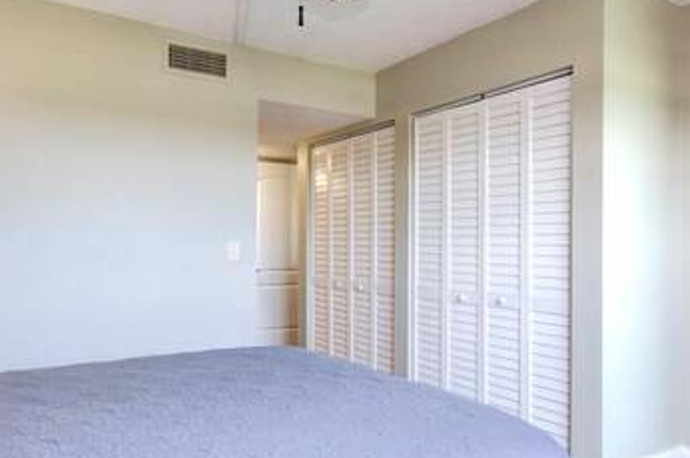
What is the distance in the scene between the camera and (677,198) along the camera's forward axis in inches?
116

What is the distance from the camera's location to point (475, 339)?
3.35 m

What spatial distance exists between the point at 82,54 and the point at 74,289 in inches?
48.8

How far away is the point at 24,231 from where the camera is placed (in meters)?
2.88

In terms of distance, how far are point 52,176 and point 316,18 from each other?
162cm

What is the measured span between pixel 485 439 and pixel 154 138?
100 inches

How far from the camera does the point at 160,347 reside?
10.5ft

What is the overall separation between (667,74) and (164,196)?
9.13ft

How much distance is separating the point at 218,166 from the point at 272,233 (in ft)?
7.50

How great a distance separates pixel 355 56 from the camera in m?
3.82

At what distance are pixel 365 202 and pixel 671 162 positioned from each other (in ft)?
6.90

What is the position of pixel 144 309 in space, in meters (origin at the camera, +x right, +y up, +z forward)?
(-1.09, -0.44, 3.17)

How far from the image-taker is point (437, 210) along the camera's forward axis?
11.9ft

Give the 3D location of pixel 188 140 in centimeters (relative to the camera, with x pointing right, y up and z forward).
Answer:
(-91, 52, 335)

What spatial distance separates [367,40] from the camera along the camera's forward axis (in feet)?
11.5

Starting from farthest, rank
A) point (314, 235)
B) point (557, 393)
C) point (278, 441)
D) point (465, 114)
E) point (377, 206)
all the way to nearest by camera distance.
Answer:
point (314, 235) → point (377, 206) → point (465, 114) → point (557, 393) → point (278, 441)

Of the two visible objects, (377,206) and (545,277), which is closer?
(545,277)

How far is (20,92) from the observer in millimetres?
2897

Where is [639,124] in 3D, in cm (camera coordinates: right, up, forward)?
(145, 52, 276)

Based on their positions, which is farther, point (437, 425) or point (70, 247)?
point (70, 247)

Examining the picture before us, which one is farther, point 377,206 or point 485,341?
point 377,206

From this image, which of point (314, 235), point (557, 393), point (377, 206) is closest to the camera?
point (557, 393)

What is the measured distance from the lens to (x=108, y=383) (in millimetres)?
1907
